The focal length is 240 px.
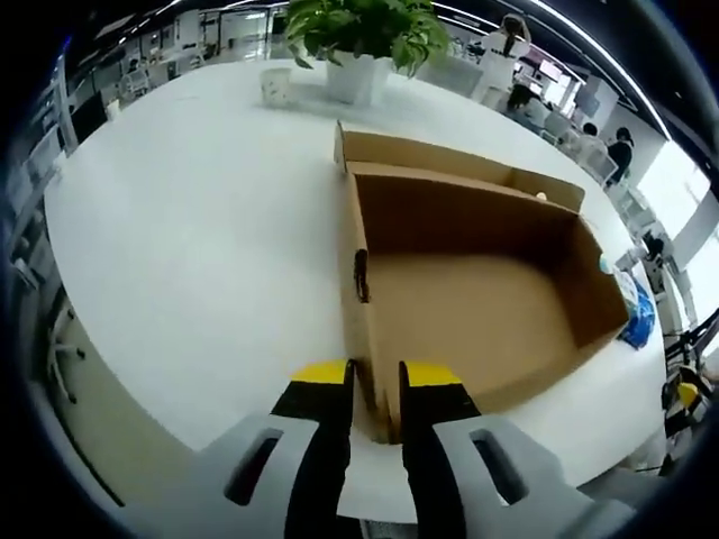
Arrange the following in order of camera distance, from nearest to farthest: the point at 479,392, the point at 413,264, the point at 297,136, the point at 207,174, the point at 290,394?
the point at 290,394
the point at 479,392
the point at 413,264
the point at 207,174
the point at 297,136

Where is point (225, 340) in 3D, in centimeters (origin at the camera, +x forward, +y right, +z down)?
(15.4, -11.3, 6.3)

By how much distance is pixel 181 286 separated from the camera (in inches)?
6.61

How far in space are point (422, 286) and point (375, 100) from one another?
470mm

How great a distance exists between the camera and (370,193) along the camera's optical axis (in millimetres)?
173

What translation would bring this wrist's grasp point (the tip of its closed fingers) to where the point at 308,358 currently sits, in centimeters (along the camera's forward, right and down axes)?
(3.8, -4.3, 2.3)

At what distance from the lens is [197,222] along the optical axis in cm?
20.9

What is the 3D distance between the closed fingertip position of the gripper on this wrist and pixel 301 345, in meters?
0.066

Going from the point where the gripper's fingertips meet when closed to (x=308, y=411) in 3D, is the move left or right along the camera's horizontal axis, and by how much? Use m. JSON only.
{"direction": "left", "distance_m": 0.018}

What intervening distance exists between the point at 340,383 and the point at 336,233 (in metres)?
0.167

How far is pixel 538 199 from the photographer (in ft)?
0.664

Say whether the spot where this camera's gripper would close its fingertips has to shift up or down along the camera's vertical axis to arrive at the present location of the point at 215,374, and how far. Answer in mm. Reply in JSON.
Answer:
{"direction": "down", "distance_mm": 36}

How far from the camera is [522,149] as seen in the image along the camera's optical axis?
54.3 cm

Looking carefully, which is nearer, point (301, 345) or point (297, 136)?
point (301, 345)

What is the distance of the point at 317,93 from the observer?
47.7 centimetres

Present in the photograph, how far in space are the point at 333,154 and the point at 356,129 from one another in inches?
4.02

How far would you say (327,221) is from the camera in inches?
9.45

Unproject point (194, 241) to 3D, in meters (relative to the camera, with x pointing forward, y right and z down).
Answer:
(0.196, -0.179, -0.019)

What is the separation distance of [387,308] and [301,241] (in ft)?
0.332

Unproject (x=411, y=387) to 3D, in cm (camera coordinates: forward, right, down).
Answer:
(8.0, 1.6, 4.8)

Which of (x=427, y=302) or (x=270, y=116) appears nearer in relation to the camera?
(x=427, y=302)

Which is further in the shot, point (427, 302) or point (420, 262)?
point (420, 262)

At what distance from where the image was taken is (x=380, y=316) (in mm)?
184

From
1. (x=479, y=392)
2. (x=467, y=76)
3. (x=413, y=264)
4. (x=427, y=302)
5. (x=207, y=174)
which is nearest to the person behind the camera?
(x=479, y=392)

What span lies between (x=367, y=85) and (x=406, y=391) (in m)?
0.539

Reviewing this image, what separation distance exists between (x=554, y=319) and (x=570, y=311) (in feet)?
0.118

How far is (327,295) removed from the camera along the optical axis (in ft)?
0.639
